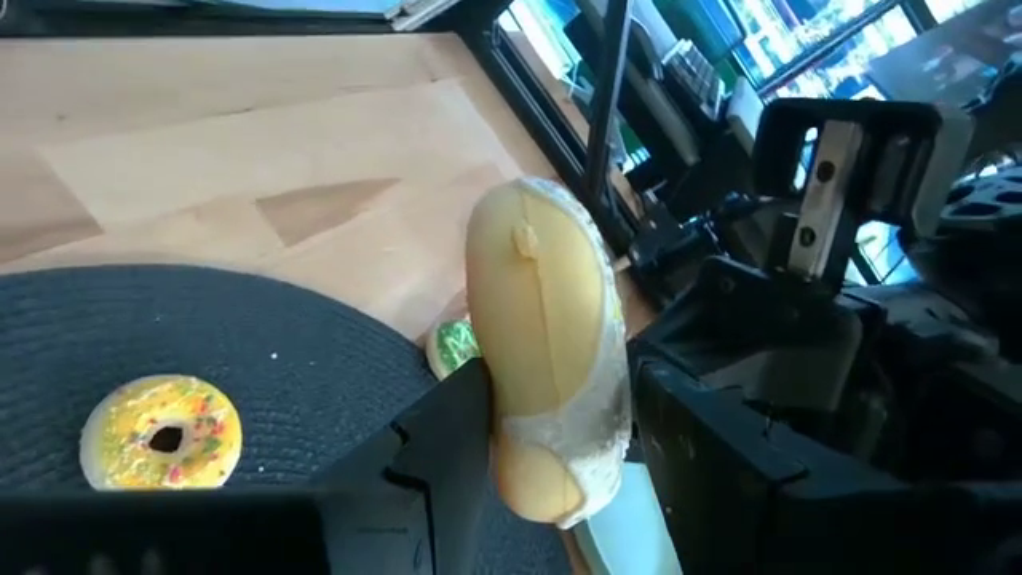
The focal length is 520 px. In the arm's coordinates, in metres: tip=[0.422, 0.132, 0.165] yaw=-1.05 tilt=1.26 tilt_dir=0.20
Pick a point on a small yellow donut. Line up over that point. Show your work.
Small yellow donut: at (162, 433)
Where the gripper would land: (245, 553)
Gap right in the picture ~ -0.047 m
Gap up in the picture ~ 0.024 m
Picture right, in the arm's axes = (cos(yaw), sin(yaw)) = (cos(-1.05), sin(-1.05)) = (0.498, -0.867)
Picture up, in the arm's axes = (-sin(yaw), cos(yaw)) = (0.867, 0.498)
Move = gap right * picture right + gap up * picture up = -0.047 * (0.498, -0.867) + 0.024 * (0.867, 0.498) = (-0.003, 0.053) m
Target = tip + move = (0.422, 0.132) + (-0.003, 0.053) = (0.419, 0.185) m
Length of the move = sqrt((-0.003)**2 + 0.053**2) = 0.053 m
Lined up before the move (within 0.02 m)? 0.053 >= 0.02, so no
